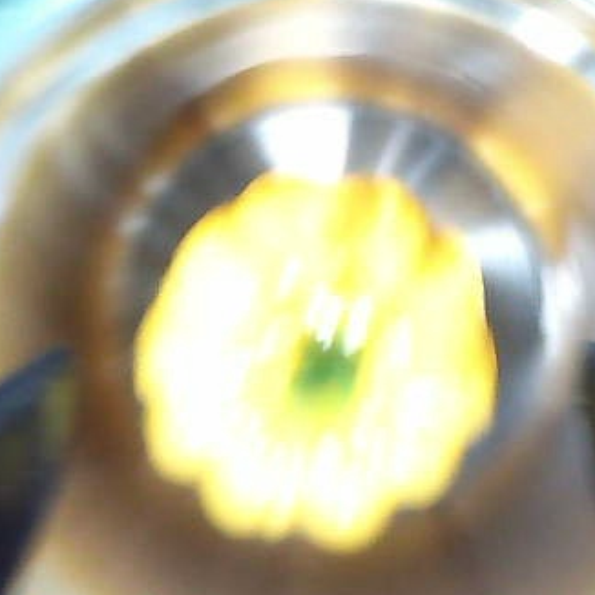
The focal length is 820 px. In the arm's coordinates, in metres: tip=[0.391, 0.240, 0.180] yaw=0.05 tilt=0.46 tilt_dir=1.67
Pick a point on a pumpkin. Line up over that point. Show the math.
Pumpkin: at (311, 364)
Where the gripper would land: (331, 341)
Error right in the picture: about -0.003 m
Error up in the picture: about -0.005 m
Picture right, in the arm's axes = (cos(yaw), sin(yaw)) = (cos(0.05), sin(0.05)) = (0.999, 0.050)
Picture up, in the arm's axes = (-sin(yaw), cos(yaw)) = (-0.050, 0.999)
Move = error right * picture right + error up * picture up = -0.003 * (0.999, 0.050) + (-0.005) * (-0.050, 0.999) = (-0.003, -0.005) m
Target = tip + move = (0.391, 0.240) + (-0.003, -0.005) = (0.388, 0.235) m
Distance to move = sqrt((-0.003)^2 + (-0.005)^2) = 0.006 m
Already lined up (within 0.02 m)? 0.006 < 0.02, so yes
